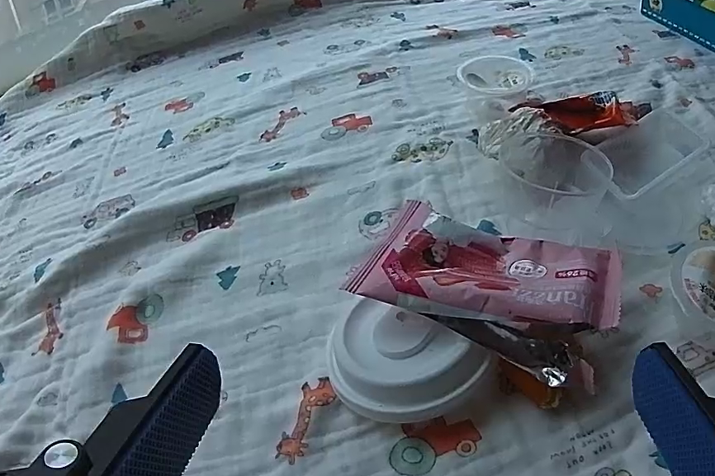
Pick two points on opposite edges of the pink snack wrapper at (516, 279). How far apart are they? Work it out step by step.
Actual size ≈ 12.9 cm
Edges: (378, 245), (620, 305)
Size in pixels = √((620 − 378)² + (305 − 245)²) = 249 px
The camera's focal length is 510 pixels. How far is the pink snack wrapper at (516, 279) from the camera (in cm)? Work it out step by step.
Depth = focal length × actual size / size in pixels = 510 × 12.9 / 249 = 26.4 cm
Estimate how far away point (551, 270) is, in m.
0.257
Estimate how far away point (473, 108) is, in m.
0.444
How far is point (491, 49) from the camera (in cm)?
53.5
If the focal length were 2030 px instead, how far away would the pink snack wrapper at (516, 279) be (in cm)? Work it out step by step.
Depth = focal length × actual size / size in pixels = 2030 × 12.9 / 249 = 105.2 cm
